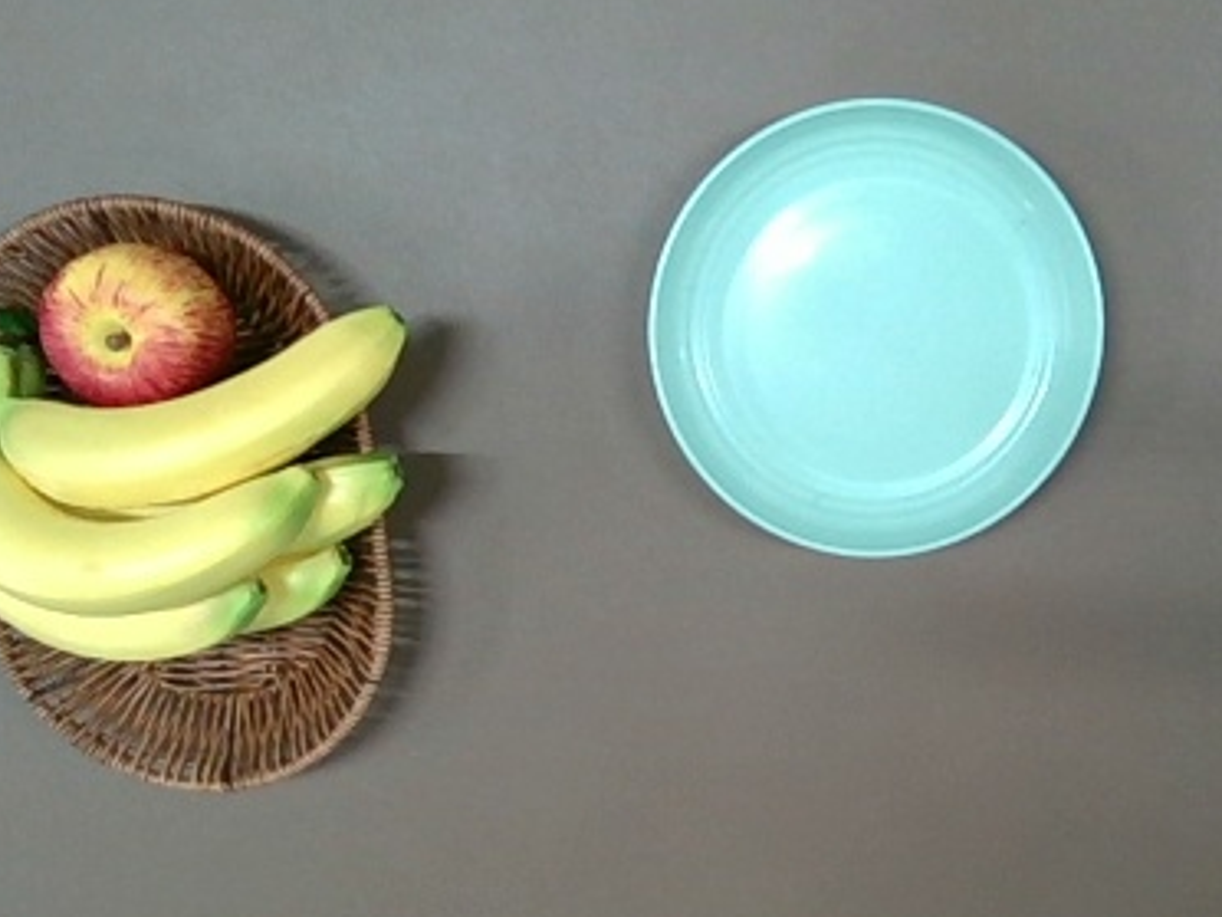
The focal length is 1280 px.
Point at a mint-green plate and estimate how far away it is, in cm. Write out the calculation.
Location: (878, 284)
Endpoints: (875, 100), (875, 557)
Apparent size = 557 - 100 = 457 px
True size: about 19.9 cm
Depth = focal length * true size / apparent size = 1280 * 19.9 / 457 = 55.7 cm
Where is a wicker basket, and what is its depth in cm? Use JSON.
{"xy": [231, 718], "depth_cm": 63.0}
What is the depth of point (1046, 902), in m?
0.641
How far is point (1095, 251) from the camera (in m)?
0.568
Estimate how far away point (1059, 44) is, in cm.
54.9
